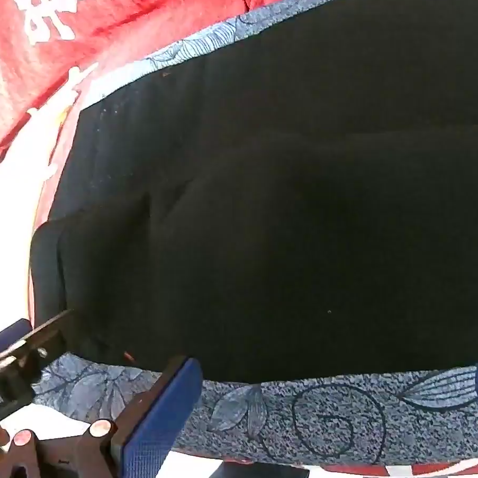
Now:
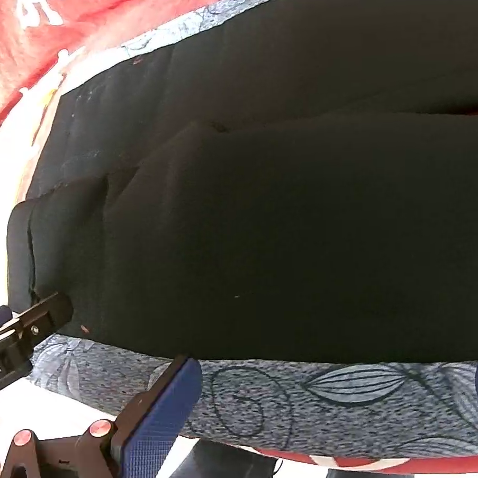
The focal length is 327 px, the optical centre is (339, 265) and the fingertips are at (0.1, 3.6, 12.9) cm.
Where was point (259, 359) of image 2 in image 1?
[348, 374]
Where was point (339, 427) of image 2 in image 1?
[434, 433]
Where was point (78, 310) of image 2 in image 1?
[116, 334]
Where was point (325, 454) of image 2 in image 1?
[410, 463]
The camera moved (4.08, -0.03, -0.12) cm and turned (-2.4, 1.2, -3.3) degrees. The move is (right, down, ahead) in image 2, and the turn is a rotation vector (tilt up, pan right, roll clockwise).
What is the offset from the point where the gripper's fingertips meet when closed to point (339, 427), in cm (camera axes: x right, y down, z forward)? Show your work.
Same point in image 1: (434, 433)
Lens distortion: too large to triangulate
Depth by eye ≈ 15.5 cm
Right of the camera ≈ 0.0 cm
Down from the camera ≈ 8.5 cm
From the fingertips = (right, down, depth) - fingertips = (0.0, 8.5, 15.5) - (0.1, 3.6, 12.9) = (-0.1, 4.9, 2.6) cm
Between the fingers? no
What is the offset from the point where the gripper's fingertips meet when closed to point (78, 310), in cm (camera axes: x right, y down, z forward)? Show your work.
Same point in image 1: (116, 334)
Lens distortion: too large to triangulate
Depth by eye ≈ 19.1 cm
Right of the camera ≈ -20.3 cm
Down from the camera ≈ 3.5 cm
From the fingertips = (right, down, depth) - fingertips = (-20.3, 3.5, 19.1) - (0.1, 3.6, 12.9) = (-20.4, -0.1, 6.2) cm
Between the fingers? no
